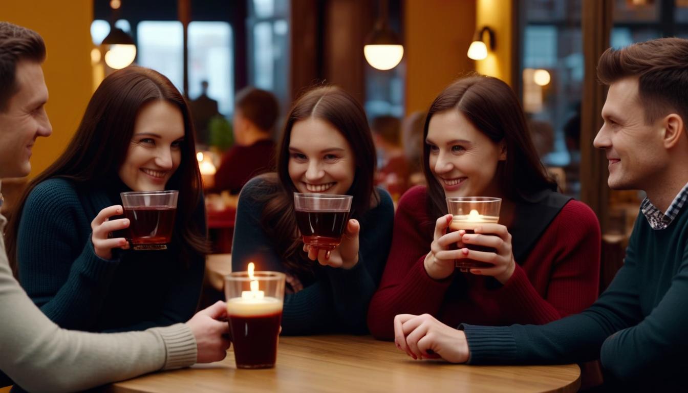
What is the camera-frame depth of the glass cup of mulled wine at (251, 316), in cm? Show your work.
Edge pixels: (252, 263), (252, 368)
True size parallel to the image plane: about 22.9 cm
Size in the image = 368 - 263 = 105 px
Focal length: about 780 px
Distance from the camera = focal length * true size / size in the image = 780 * 22.9 / 105 = 170.1 cm
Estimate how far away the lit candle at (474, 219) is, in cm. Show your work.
Edge pixels: (449, 230), (498, 216)
True size parallel to the image plane: about 12.3 cm
Size in the image = sqrt((498 - 449)^2 + (230 - 216)^2) = 51 px
Distance from the camera = focal length * true size / size in the image = 780 * 12.3 / 51 = 188.1 cm
